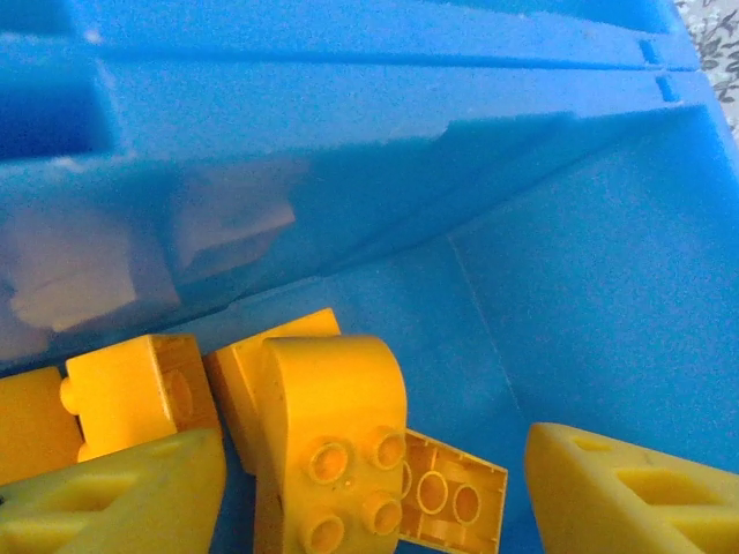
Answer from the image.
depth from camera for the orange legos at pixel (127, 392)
approximately 9.7 centimeters
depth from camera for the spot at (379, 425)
approximately 10.1 centimeters
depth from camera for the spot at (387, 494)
approximately 9.9 centimeters
